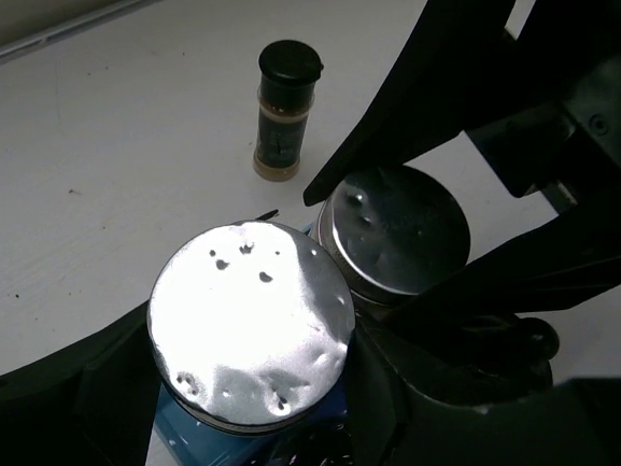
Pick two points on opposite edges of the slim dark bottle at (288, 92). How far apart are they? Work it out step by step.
Physical size ≈ 10.8 cm
Edges: (284, 180), (292, 40)
Size in pixels = √((292 − 284)² + (180 − 40)²) = 140 px
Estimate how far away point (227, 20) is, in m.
0.444
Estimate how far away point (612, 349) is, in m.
0.311
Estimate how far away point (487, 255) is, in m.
0.130
